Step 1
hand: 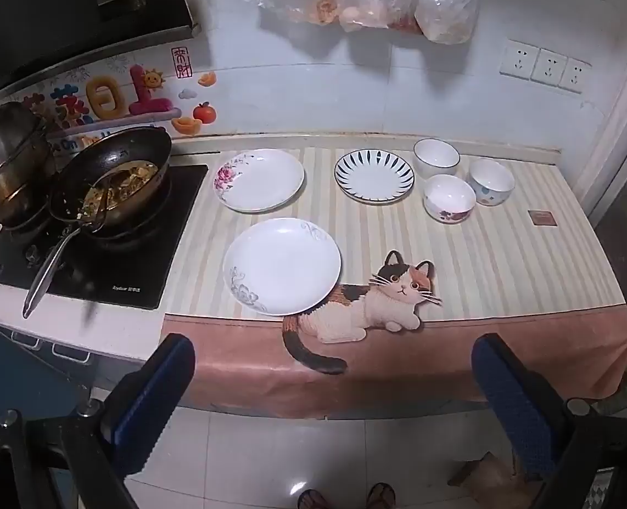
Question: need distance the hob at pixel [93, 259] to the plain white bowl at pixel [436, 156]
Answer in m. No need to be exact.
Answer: 0.81 metres

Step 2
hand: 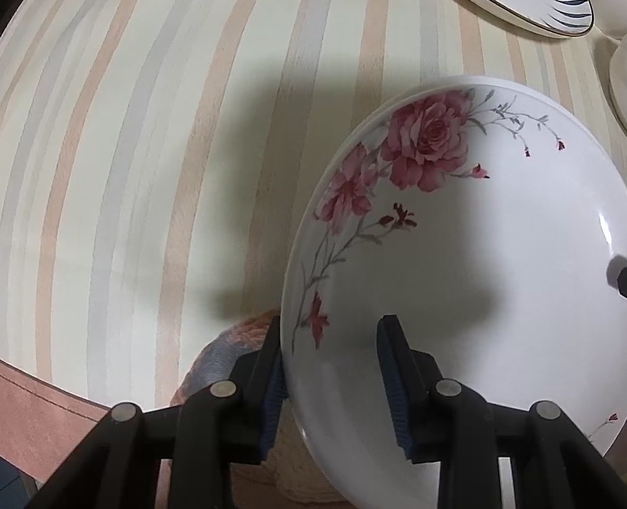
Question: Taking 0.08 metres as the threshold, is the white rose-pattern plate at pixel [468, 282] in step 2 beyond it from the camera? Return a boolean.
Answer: True

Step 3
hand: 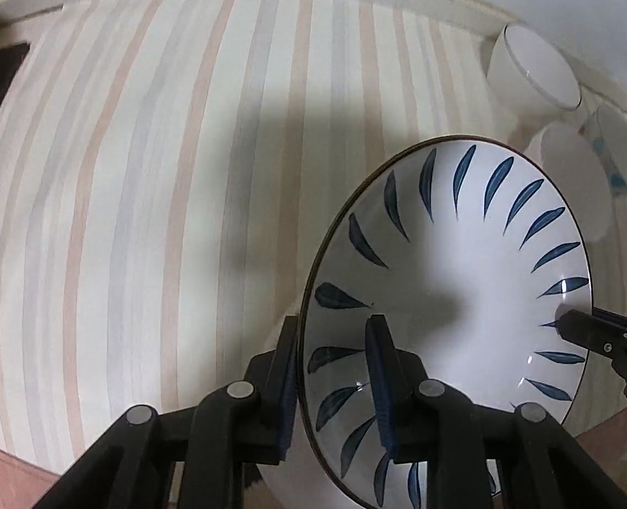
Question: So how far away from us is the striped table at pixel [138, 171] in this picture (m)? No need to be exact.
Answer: 0.22 metres

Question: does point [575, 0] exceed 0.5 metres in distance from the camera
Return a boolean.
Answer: False

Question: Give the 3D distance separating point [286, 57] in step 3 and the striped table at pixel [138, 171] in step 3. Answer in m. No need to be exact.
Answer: 0.16 metres

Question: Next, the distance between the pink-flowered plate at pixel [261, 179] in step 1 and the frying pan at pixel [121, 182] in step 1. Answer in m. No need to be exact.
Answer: 0.33 metres

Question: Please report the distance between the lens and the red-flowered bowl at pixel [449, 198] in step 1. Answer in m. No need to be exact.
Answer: 0.67 metres

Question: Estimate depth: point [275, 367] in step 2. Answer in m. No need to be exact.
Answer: 0.09 metres

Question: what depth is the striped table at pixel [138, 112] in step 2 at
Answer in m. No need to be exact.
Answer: 0.15 metres

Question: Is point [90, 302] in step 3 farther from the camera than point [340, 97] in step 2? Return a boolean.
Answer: True

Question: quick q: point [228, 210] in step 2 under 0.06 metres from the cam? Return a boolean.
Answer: False

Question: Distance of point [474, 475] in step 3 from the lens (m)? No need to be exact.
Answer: 0.05 metres

